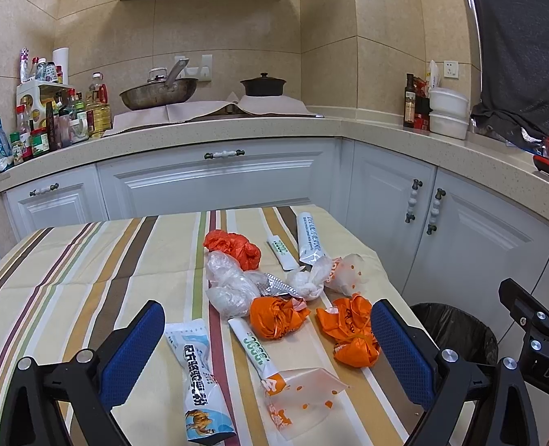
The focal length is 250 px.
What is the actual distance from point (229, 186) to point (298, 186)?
0.240 metres

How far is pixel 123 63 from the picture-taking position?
2.838 ft

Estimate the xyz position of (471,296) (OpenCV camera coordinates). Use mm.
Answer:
(461, 165, 431)

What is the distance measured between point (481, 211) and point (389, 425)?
18.64 inches

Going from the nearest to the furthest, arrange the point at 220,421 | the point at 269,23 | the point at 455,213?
the point at 220,421 → the point at 455,213 → the point at 269,23

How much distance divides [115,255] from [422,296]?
73.2 cm

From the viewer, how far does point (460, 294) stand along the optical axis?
462 mm

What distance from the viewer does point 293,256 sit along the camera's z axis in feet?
1.203

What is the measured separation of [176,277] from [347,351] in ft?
0.779

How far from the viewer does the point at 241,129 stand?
68.5cm

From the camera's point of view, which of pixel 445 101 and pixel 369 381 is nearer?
pixel 369 381

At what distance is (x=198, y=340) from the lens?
20.6 centimetres

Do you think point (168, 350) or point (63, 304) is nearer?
point (168, 350)

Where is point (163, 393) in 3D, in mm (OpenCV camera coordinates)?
(-96, 148, 166)

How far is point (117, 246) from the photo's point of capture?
383mm

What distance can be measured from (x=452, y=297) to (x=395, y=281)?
220 millimetres

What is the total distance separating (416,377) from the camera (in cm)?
6.4

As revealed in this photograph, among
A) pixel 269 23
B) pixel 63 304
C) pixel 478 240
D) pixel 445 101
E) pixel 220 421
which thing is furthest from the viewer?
pixel 269 23

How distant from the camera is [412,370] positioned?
0.067 meters

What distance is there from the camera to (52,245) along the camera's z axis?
1.229 ft

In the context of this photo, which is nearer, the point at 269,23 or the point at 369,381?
the point at 369,381

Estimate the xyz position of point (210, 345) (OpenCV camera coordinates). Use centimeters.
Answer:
(-6.3, 12.1, 22.1)

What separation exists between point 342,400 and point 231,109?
0.769m
